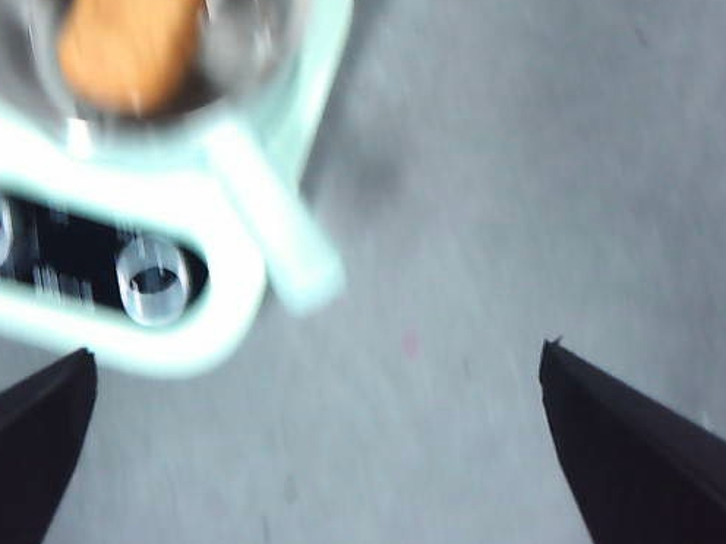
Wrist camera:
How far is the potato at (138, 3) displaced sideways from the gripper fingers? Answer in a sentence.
The horizontal offset in the image from the tool tip to the potato at (138, 3) is 2.9 inches to the left.
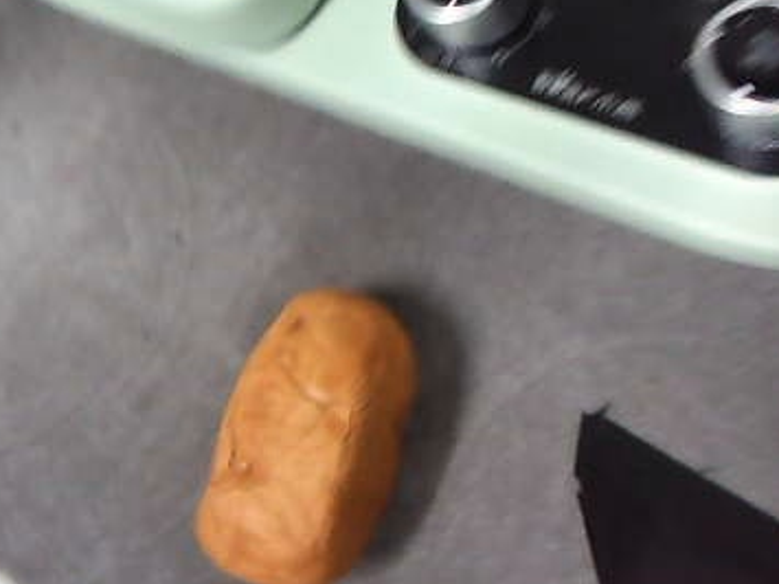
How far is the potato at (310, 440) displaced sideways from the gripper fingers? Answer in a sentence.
The horizontal offset in the image from the tool tip to the potato at (310, 440) is 0.5 inches to the right.
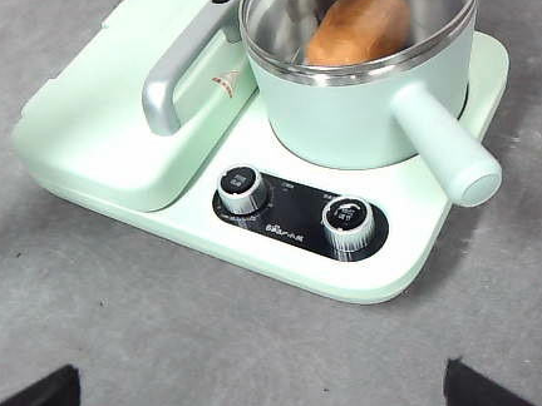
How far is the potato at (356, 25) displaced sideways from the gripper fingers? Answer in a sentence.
The horizontal offset in the image from the tool tip to the potato at (356, 25) is 2.5 inches to the right.
